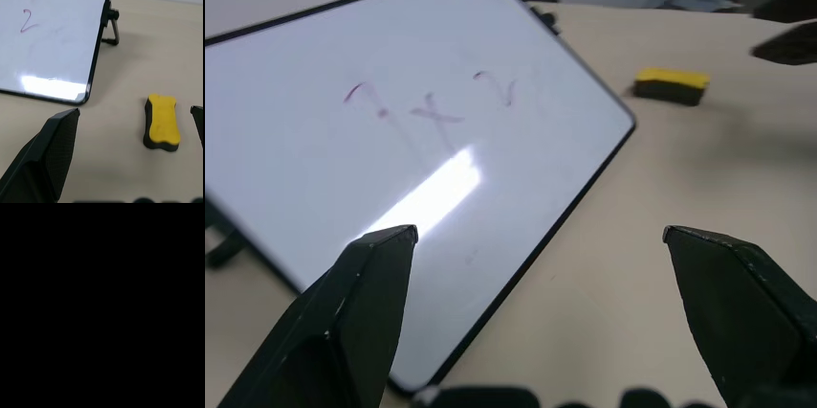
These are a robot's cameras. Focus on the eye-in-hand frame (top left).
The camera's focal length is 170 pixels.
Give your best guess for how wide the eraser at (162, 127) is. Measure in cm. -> Around 3.5 centimeters across.
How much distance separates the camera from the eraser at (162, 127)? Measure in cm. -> Its depth is about 18.8 centimeters.
